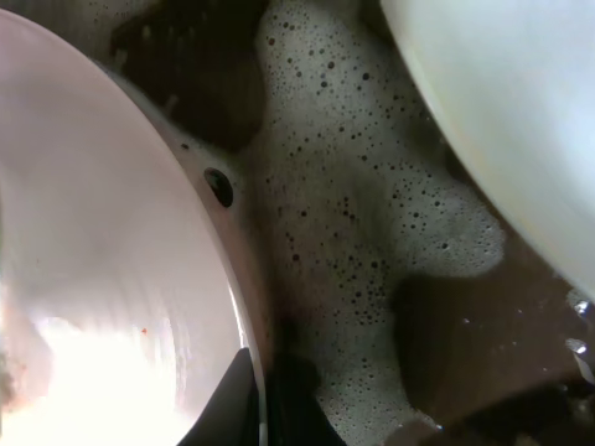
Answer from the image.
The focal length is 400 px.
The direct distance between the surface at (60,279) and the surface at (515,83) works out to 12.7 cm.
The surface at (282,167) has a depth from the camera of 9.1 cm.
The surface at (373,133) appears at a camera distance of 8.3 cm.
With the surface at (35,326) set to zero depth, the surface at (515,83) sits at -6.5 cm.
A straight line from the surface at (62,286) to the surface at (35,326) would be 2.3 cm long.
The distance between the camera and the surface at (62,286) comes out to 12.0 cm.
